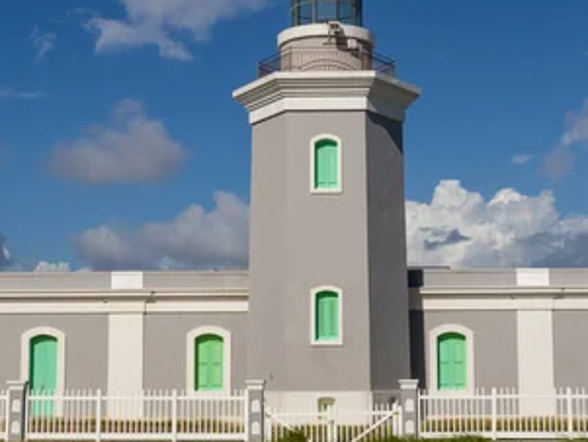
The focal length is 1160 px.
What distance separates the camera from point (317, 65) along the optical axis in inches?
920

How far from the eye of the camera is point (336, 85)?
2297 centimetres

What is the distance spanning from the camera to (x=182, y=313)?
1022 inches

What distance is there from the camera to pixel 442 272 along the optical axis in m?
25.8

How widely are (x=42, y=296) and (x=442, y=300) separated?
349 inches

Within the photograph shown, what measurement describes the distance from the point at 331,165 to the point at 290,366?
4.05m

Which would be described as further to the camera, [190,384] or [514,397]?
[190,384]

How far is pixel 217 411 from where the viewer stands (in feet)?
70.6

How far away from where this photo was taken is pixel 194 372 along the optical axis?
25.8 m

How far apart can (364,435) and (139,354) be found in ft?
27.0

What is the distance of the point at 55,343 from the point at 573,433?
474 inches

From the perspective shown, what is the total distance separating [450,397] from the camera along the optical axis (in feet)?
65.0

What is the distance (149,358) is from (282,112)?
653cm

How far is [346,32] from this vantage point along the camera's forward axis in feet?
76.8

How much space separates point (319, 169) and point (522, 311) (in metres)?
6.00

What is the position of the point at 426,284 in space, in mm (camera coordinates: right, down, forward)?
(2941, 1403, 25690)

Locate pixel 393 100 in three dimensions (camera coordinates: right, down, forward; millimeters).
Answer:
(2060, -2484, 23911)

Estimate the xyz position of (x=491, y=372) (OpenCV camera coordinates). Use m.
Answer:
(4.33, 3.32, 25.48)

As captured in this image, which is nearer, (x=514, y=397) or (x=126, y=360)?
(x=514, y=397)

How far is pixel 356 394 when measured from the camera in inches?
883
